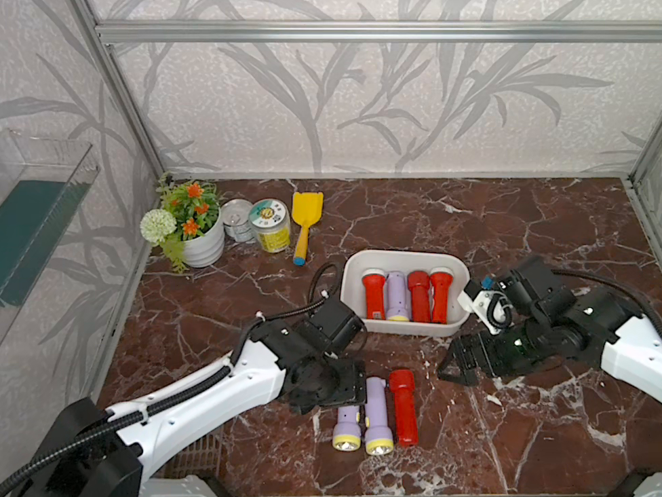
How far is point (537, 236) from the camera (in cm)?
112.2
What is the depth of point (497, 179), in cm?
123.6
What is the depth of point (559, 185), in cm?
122.4
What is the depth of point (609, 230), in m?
1.139
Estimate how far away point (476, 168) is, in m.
1.269
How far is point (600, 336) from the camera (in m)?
0.536
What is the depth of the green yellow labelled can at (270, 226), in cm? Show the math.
True size ≈ 11.5 cm
Edges: (270, 199), (270, 252)
Size in pixels = 252 - 199 = 53 px
Focal length ≈ 500 px
Distance from the camera = focal length × true size / size in pixels = 500 × 11.5 / 53 = 108.5 cm
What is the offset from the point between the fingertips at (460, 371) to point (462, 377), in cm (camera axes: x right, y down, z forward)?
-1.2, -1.7, -8.7
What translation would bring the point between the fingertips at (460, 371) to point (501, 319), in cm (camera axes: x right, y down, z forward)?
4.8, -9.1, -5.8
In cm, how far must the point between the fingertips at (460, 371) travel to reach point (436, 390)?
15.1
